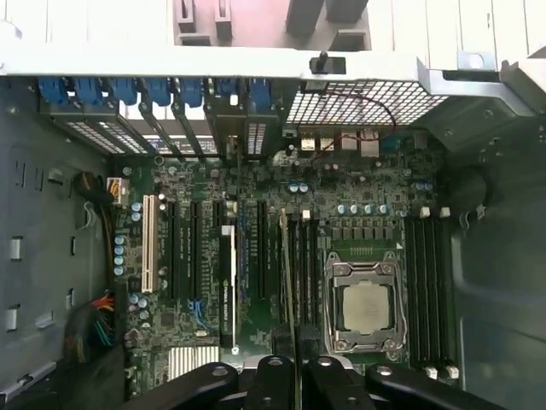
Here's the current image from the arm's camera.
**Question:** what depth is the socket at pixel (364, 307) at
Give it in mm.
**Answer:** About 313 millimetres.

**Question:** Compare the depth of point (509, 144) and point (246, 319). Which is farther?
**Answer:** Point (246, 319).

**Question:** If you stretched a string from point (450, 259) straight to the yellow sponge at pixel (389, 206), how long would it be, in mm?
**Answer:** Not visible.

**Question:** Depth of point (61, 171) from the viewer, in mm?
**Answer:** About 234 millimetres.

